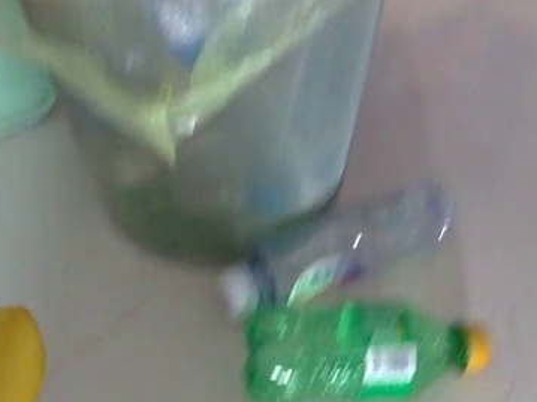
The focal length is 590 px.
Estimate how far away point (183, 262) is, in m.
0.438
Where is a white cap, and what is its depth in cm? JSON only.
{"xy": [240, 289], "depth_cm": 39.3}
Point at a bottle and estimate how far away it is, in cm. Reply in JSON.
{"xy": [356, 350], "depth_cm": 35.0}
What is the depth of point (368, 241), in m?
0.427
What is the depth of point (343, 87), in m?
0.390
